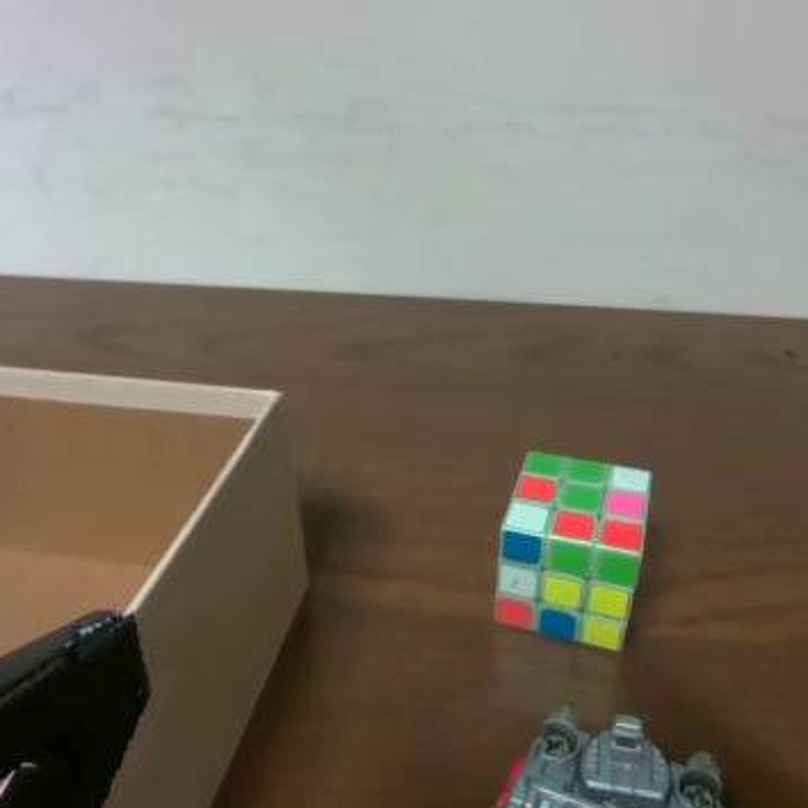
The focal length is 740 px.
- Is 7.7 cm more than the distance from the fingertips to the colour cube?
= no
